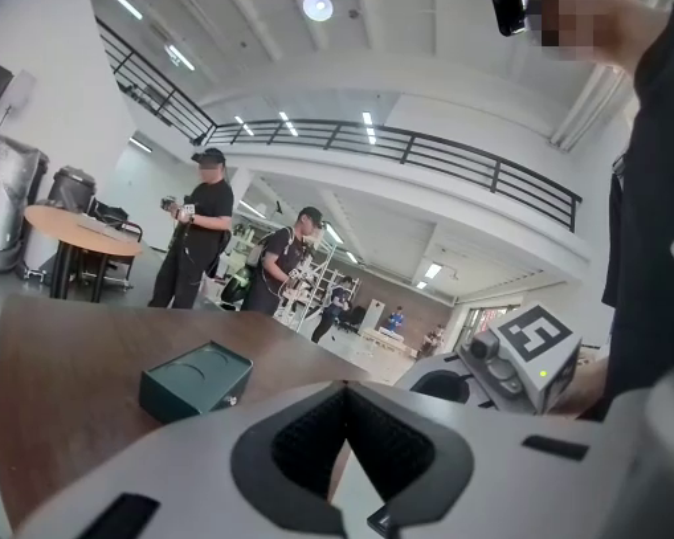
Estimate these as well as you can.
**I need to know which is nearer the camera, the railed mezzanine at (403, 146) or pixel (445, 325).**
the railed mezzanine at (403, 146)

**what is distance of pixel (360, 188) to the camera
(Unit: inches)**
96.6 inches

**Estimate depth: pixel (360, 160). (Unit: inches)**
97.7 inches

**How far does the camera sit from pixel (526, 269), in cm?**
250.8 centimetres

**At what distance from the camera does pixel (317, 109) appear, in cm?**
534.7 centimetres

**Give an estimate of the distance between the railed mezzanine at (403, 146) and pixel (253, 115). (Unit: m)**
6.306 metres

